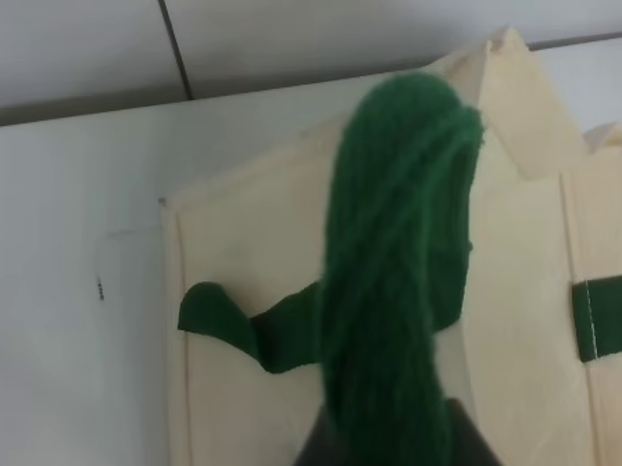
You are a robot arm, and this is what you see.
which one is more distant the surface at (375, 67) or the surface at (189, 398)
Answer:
The surface at (375, 67).
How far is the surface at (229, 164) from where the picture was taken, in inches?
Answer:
21.6 inches.
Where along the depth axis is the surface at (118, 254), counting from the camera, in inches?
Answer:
20.9 inches.
